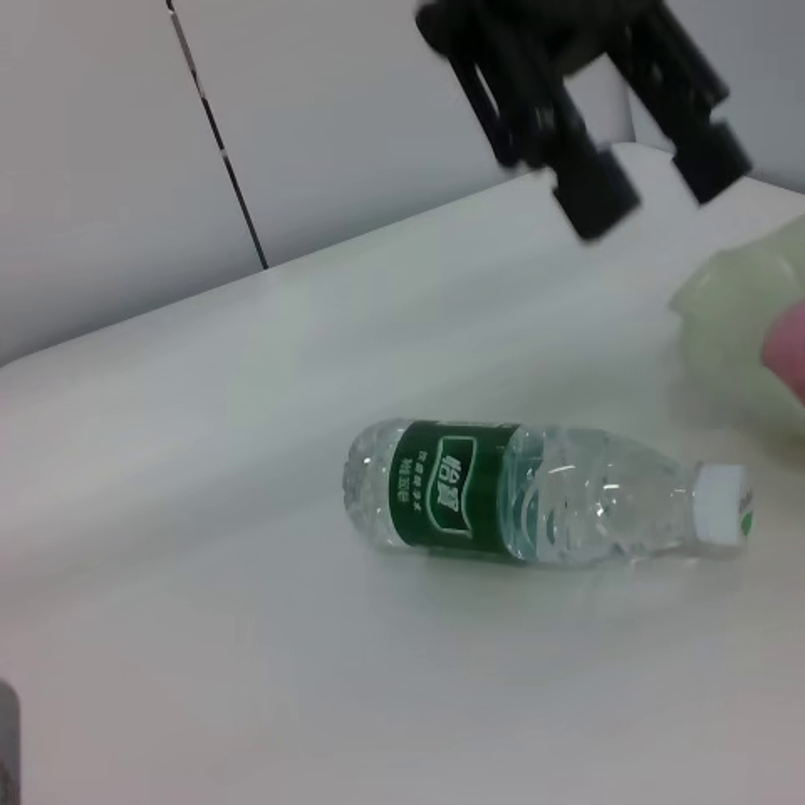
viewer distance to the bottle located at (550, 495): 42.0 cm
the bottle located at (550, 495) actual length: 17.8 cm
the white cap located at (721, 485) - width: 2.3 cm
the bottle located at (550, 495) physical width: 5.7 cm
